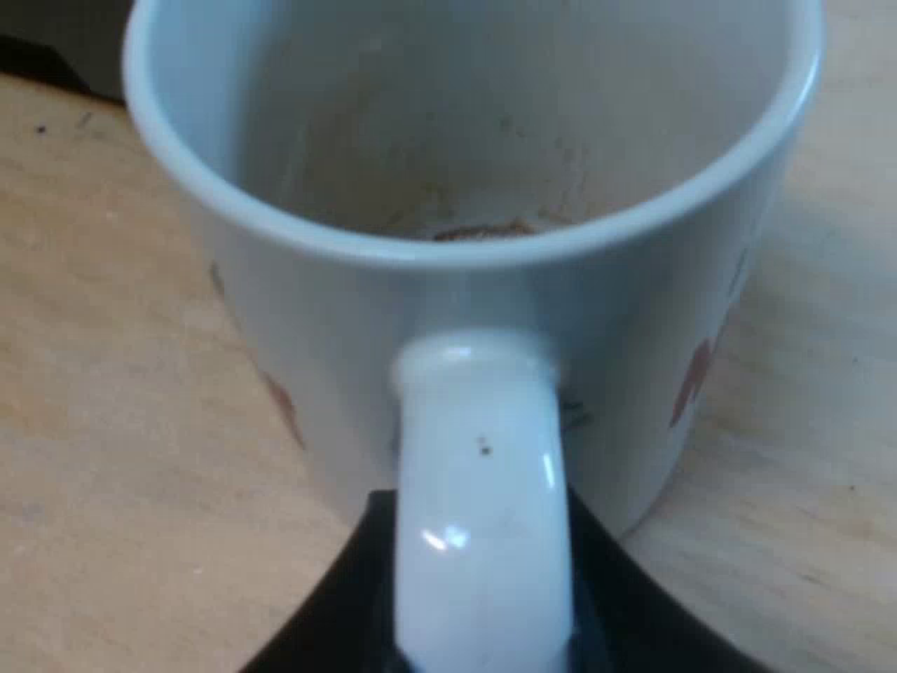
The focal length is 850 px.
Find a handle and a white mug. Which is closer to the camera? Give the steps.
Handle: pixel (484, 592), depth ≈ 7.8 cm
White mug: pixel (331, 133), depth ≈ 15.1 cm
Compare the depths: 7.8 < 15.1
Closer to the camera: handle
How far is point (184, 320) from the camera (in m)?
0.199
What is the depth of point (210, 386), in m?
0.188
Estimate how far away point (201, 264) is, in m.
0.207
